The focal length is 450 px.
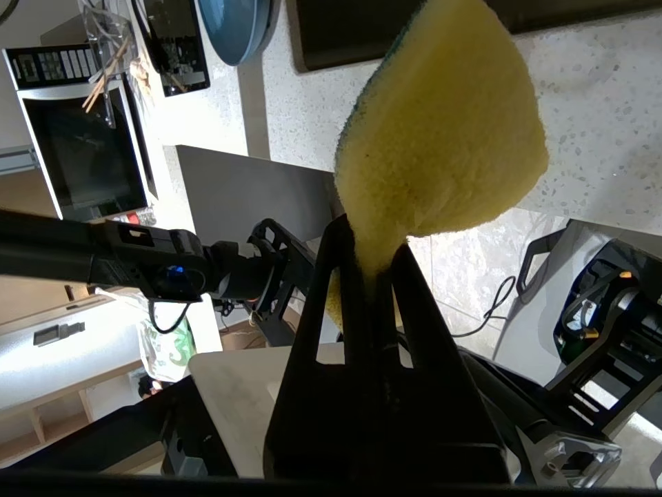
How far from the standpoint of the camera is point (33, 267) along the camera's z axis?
46.4 cm

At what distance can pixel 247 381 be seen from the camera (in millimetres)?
330

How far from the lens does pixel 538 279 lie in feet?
3.344

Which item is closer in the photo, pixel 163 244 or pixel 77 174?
pixel 163 244

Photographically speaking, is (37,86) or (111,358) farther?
(111,358)

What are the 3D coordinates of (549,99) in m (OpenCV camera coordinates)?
(0.119, -0.082, 0.245)

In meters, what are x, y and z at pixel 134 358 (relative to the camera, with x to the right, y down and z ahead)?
(-1.451, 0.807, 3.232)

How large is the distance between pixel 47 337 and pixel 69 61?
2588 millimetres

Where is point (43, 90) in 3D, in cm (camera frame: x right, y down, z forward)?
(-75.5, -41.6, 114.3)

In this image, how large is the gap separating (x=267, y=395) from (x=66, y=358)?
3.378 m

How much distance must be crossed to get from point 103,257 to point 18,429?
5.329m

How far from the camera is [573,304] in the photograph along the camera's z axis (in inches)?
37.93

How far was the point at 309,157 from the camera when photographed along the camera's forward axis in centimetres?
49.1

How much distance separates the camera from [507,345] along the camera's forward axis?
114.3cm

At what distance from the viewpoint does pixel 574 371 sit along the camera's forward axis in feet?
2.800

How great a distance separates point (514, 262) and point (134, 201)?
1220 millimetres

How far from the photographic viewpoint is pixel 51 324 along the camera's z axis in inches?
123.82

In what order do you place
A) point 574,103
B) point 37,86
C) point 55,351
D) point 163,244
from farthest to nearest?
point 55,351 > point 37,86 > point 163,244 > point 574,103

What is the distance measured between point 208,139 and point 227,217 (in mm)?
551

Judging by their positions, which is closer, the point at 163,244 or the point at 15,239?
the point at 15,239

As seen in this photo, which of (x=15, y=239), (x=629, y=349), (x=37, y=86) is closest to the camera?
(x=15, y=239)

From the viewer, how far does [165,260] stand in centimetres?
54.3

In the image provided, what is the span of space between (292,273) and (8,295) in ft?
10.475
